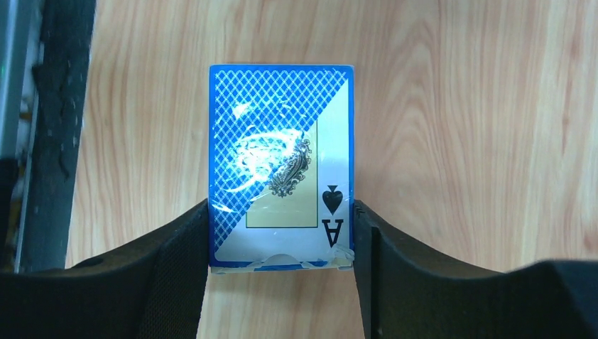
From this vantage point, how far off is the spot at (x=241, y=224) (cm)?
The spot at (x=241, y=224) sits about 13.0cm away.

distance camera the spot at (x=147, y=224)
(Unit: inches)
I'd say 6.1in.

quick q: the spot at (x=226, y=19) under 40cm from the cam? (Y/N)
Y

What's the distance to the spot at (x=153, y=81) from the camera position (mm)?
Its depth is about 155mm.

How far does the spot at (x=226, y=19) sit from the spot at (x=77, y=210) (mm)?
The distance is about 124mm.

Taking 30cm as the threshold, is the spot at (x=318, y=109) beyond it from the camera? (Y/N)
N

